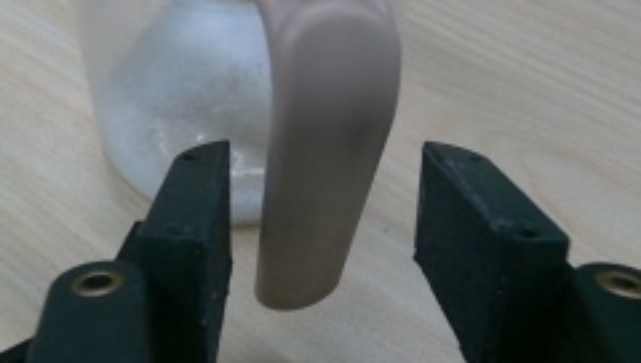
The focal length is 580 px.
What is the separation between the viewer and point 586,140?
196mm

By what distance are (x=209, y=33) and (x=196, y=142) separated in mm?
33

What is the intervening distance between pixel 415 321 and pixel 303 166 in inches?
3.02

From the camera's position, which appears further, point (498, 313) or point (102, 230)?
point (102, 230)

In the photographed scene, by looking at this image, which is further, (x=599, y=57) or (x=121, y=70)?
(x=599, y=57)

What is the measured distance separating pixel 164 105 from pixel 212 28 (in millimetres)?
27

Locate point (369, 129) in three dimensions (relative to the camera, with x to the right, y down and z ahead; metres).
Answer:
(0.007, -0.008, 0.085)

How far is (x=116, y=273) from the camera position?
70 millimetres

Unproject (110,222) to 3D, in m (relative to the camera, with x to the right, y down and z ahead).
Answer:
(-0.056, 0.011, 0.151)

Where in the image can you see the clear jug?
(223, 6)

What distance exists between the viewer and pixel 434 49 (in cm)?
21.1

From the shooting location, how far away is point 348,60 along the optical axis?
0.08 metres

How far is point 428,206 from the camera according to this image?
98 millimetres

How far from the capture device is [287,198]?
0.09m

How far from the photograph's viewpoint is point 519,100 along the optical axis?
0.665 ft

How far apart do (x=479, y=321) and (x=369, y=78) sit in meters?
0.04

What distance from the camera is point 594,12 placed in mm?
241

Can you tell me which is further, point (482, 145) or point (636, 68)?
point (636, 68)
